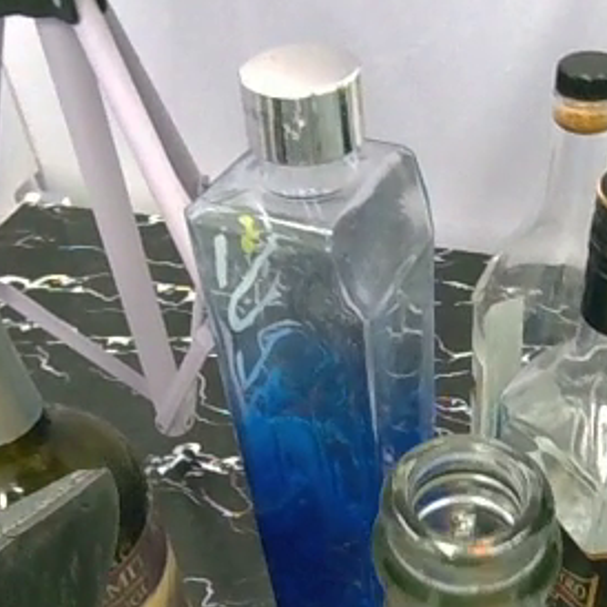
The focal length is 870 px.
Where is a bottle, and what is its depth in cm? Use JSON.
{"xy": [311, 235], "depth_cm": 24.3}
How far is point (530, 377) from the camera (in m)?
0.310
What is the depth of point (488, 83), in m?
0.624
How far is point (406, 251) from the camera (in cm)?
27.4
